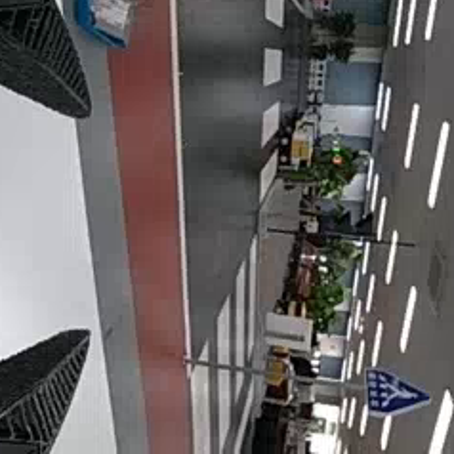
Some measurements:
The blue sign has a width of 0.44 m.
